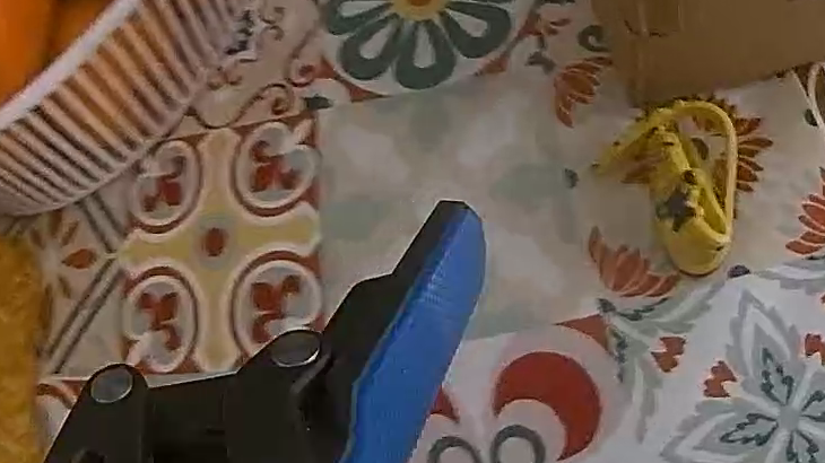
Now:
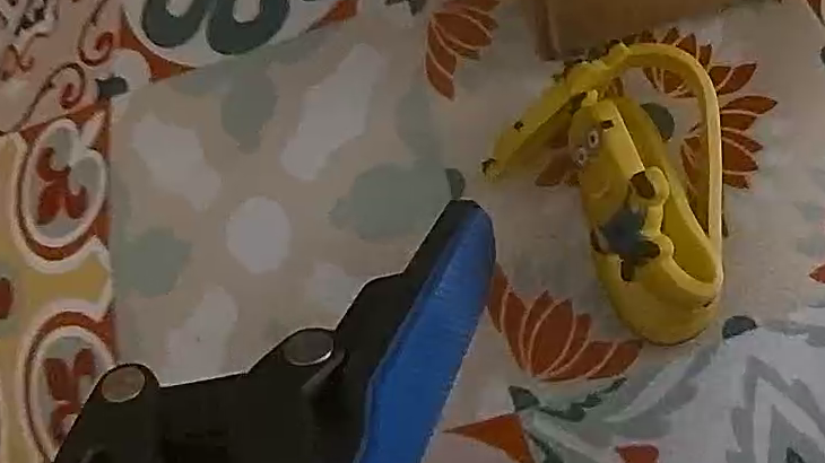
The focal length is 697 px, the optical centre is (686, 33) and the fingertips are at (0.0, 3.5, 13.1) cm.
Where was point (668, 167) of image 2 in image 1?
[704, 172]
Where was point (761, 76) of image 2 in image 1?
[765, 125]
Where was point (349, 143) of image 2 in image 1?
[503, 149]
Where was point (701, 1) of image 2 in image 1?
[730, 77]
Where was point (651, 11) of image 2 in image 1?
[699, 82]
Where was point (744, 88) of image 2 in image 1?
[753, 132]
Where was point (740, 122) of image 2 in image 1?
[749, 153]
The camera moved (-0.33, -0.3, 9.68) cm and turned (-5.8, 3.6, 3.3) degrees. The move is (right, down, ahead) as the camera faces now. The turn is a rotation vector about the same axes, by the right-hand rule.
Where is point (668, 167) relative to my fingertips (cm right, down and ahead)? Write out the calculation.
In image 1: (704, 172)
Lens distortion: small
With the camera's turn undone = (704, 172) rotated by (5.8, -3.6, -3.3) degrees = (666, 100)
Shift in y = 100 - 167 = -67 px
Pixels from centre = 100 - 33 = 67 px
Depth = (focal length * move down - pixels from centre * move ahead) / shift = (697 * (-0.3) - 67 * 9.68) / (-67) = (-209.1 - 648.56) / (-67) = -857.66 / (-67) = 12.8 cm
Right of the camera = (x - centre x) * depth / focal length = (668 - 686) * 12.8 / 697 = -0.3 cm
Down from the camera = (y - centre y) * depth / focal length = (167 - 33) * 12.8 / 697 = 2.5 cm
From the fingertips = (right, down, depth) - fingertips = (-0.3, 2.5, 12.8) - (0.0, 3.5, 13.1) = (-0.3, -1.0, -0.3) cm
Would the fingertips close on that exact spot? yes
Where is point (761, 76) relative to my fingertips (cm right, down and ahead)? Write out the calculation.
In image 1: (765, 125)
Lens distortion: small
With the camera's turn undone = (765, 125) rotated by (5.8, -3.6, -3.3) degrees = (724, 50)
Shift in x = 724 - 761 = -37 px
Pixels from centre = 724 - 686 = 38 px
Depth = (focal length * move right - pixels from centre * move ahead) / shift = (697 * (-0.33) - 38 * 9.68) / (-37) = (-230.01 - 367.84) / (-37) = -597.85 / (-37) = 16.2 cm
Right of the camera = (x - centre x) * depth / focal length = (761 - 686) * 16.2 / 697 = 1.7 cm
Down from the camera = (y - centre y) * depth / focal length = (76 - 33) * 16.2 / 697 = 1.0 cm
From the fingertips = (right, down, depth) - fingertips = (1.7, 1.0, 16.2) - (0.0, 3.5, 13.1) = (1.7, -2.5, 3.1) cm
Would the fingertips close on that exact spot? no
